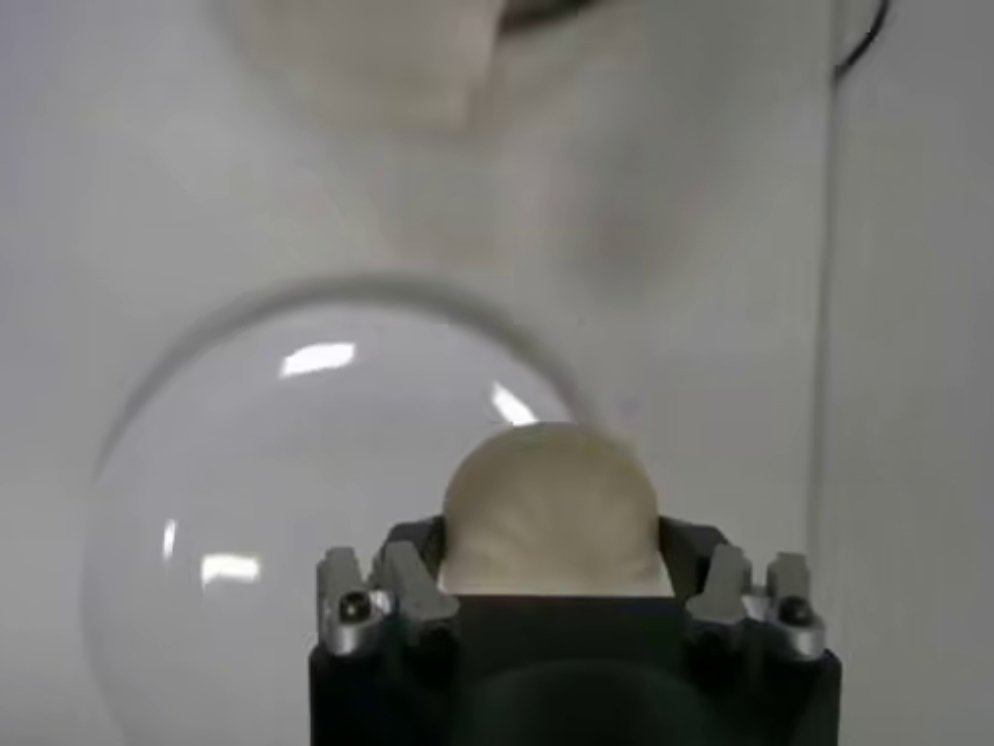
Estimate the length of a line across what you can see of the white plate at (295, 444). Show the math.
Physical size ≈ 29.6 cm
Edge pixels: (107, 702), (437, 315)
Apparent size = √((437 − 107)² + (702 − 315)²) = 509 px
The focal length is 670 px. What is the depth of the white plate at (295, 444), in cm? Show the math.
Distance from the camera = focal length × physical size ÷ apparent size = 670 × 29.6 ÷ 509 = 39.0 cm
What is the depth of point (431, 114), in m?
0.435
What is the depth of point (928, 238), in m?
0.404
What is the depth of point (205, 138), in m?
0.408
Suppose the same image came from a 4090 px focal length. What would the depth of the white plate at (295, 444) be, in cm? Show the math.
Distance from the camera = focal length × physical size ÷ apparent size = 4090 × 29.6 ÷ 509 = 237.8 cm
